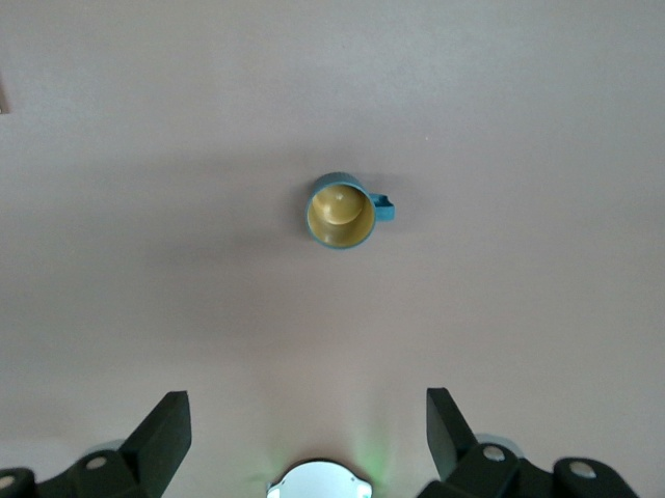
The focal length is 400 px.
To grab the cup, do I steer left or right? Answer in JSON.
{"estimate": "right"}
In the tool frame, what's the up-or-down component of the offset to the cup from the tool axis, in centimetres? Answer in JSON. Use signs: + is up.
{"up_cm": 6.5}
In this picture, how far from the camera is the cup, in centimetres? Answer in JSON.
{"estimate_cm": 55.1}
